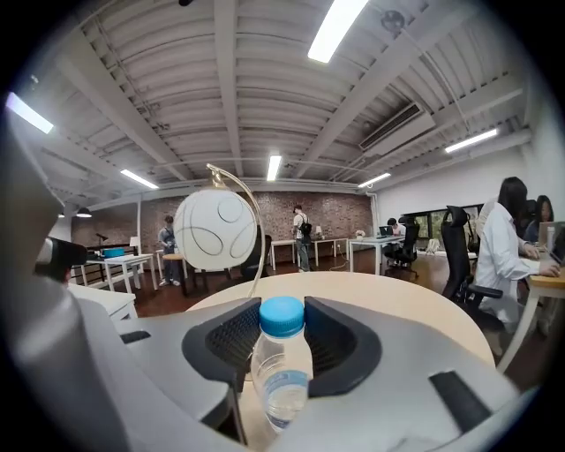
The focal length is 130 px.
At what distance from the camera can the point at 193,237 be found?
5.90 inches

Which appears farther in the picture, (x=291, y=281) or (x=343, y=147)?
(x=343, y=147)

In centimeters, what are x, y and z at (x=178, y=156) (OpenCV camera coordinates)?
(-259.1, -179.6, 256.1)

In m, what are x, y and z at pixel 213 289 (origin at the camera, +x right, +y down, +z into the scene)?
(-1.429, 1.217, 2.399)

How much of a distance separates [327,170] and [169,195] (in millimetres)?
5266

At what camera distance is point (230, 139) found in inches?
79.95

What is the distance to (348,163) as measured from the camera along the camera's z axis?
365.4cm

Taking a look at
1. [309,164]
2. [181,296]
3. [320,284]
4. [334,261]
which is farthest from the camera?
[334,261]

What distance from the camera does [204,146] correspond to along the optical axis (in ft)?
7.999

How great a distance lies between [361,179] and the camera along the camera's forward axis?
194.80 inches

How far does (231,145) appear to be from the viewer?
7.269 ft

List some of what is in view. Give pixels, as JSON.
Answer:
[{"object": "bottle", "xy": [283, 372]}]

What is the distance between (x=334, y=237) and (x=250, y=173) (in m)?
3.759

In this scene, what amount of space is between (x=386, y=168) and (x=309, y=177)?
2.894 metres

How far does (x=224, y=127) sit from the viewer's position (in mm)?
2034

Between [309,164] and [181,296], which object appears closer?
[181,296]

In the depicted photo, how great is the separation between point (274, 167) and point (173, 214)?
3582 millimetres

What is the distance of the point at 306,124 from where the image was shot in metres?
2.202
